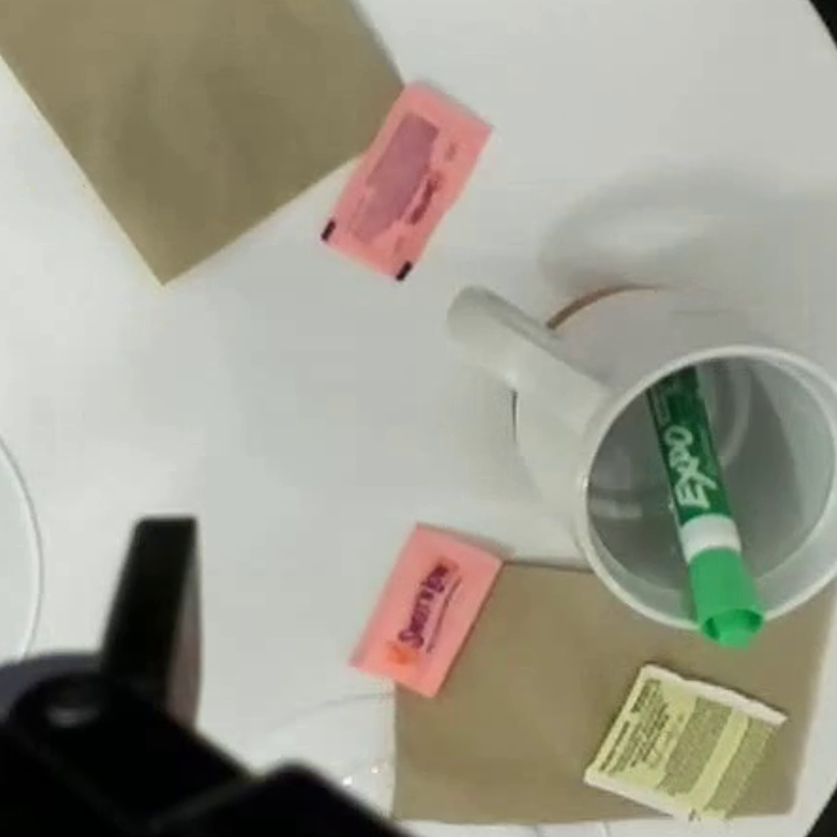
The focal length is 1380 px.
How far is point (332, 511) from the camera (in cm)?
50.6
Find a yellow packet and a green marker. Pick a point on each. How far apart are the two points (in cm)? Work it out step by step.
Yellow packet: pixel (687, 741), depth: about 54.3 cm
Green marker: pixel (705, 498), depth: about 41.6 cm
Gap across the image: about 10.7 cm
Depth gap = 54.3 - 41.6 = 12.7 cm
Straight-line distance = sqrt(gap across the image^2 + depth gap^2) = sqrt(10.7^2 + 12.7^2) = 16.6 cm
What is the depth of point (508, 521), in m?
0.514
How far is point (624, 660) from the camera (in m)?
0.532
